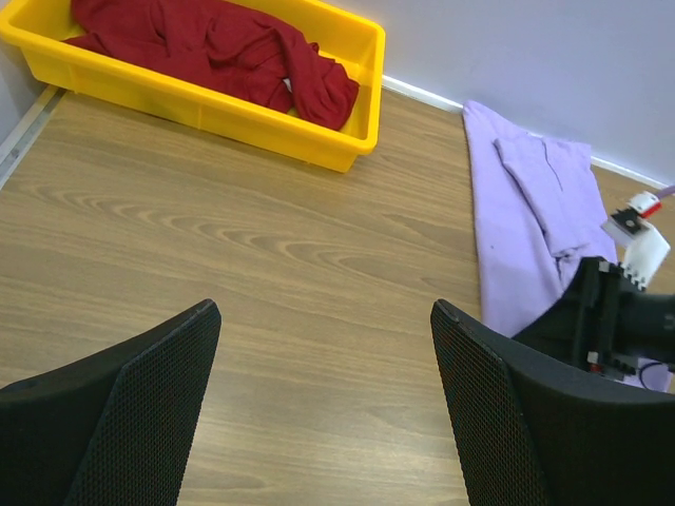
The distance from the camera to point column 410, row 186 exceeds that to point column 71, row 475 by 45.1 cm.
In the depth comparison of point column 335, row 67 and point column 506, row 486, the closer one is point column 506, row 486.
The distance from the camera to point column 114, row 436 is 8.3 cm.
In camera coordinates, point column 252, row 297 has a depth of 38.3 cm.
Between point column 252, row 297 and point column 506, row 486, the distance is 32.0 cm.
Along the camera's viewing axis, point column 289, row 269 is 40.9 cm out.
